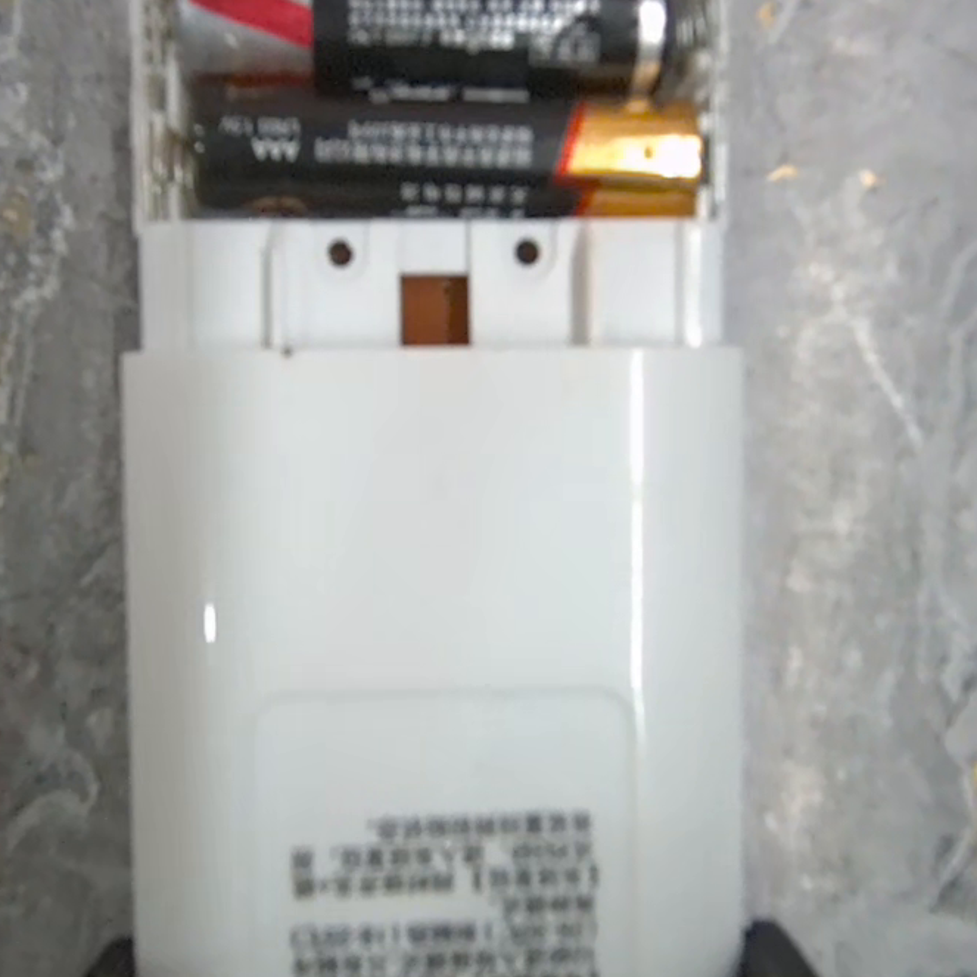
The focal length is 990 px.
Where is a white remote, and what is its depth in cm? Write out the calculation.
Location: (432, 581)
Endpoints: (128, 604), (742, 600)
Size in the image = √((742 − 128)² + (604 − 600)²) = 614 px
Physical size ≈ 5.2 cm
Distance from the camera = focal length × physical size / size in the image = 990 × 5.2 / 614 = 8.4 cm
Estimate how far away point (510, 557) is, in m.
0.08
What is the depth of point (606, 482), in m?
0.08
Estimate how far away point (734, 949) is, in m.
0.09
